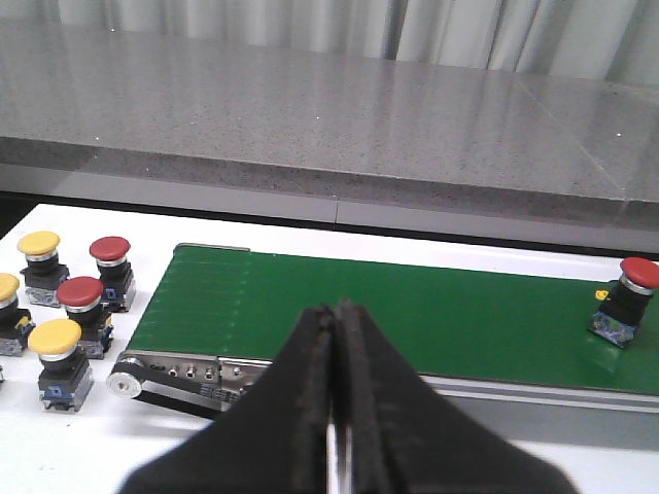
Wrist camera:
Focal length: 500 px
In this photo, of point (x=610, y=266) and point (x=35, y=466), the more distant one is point (x=610, y=266).
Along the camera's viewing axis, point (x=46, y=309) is 53 centimetres out.
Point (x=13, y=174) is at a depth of 69 centimetres.
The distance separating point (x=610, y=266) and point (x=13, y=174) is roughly 82 centimetres.
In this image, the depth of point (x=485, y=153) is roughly 74 centimetres.
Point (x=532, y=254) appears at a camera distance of 70 centimetres.
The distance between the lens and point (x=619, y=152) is 79 centimetres.
